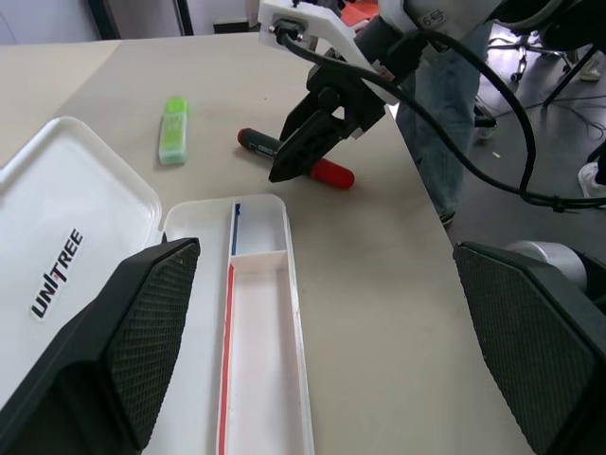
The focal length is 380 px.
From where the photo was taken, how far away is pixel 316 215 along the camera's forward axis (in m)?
0.28

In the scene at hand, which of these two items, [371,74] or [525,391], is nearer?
[525,391]

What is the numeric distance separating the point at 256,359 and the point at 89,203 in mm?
122

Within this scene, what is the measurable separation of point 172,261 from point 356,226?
0.20 metres

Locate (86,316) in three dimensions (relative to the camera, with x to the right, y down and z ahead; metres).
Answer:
(-0.036, 0.014, 0.063)

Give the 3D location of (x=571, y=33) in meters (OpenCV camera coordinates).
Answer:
(0.185, -0.135, 0.253)

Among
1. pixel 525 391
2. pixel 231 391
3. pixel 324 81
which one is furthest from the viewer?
pixel 324 81

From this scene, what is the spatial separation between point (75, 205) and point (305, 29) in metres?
0.16

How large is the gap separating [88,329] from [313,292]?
17.4 centimetres

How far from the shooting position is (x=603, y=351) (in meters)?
0.06

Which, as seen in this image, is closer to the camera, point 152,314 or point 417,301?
point 152,314

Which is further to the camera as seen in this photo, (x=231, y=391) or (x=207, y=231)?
(x=207, y=231)

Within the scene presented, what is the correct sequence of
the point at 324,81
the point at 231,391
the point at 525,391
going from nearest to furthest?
the point at 525,391
the point at 231,391
the point at 324,81

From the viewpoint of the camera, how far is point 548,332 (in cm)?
6.5

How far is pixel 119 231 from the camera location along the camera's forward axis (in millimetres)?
214

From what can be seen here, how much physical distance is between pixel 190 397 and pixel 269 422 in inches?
1.58

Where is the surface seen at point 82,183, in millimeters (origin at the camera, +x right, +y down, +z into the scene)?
(-118, -25, 201)

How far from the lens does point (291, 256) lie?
236 millimetres

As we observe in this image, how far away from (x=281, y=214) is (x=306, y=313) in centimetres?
8.6

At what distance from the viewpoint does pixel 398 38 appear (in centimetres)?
23.7

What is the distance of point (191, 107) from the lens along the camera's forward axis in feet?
1.38

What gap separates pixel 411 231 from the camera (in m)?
0.27

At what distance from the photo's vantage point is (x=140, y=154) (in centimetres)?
35.3
